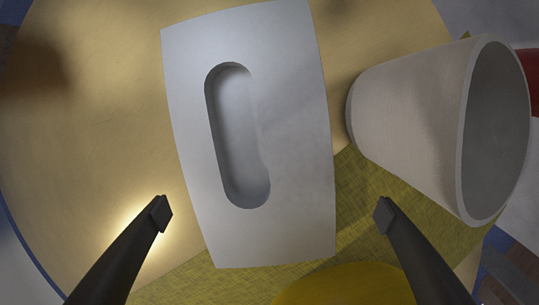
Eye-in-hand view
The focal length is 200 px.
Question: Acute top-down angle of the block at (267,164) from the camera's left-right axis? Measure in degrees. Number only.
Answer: 81

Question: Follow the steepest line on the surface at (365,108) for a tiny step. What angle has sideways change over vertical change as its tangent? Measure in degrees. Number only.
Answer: 0

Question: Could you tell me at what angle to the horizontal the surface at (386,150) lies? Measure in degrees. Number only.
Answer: 90

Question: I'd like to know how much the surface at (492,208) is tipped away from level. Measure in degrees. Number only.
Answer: 90

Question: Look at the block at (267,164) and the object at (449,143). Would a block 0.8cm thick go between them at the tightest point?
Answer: yep

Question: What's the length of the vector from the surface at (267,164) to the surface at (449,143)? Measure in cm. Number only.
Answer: 9.0

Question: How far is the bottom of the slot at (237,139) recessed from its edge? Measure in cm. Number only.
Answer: 1.8

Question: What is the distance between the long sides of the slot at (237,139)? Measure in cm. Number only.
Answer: 2.8

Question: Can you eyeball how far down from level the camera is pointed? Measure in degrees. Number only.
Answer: 77

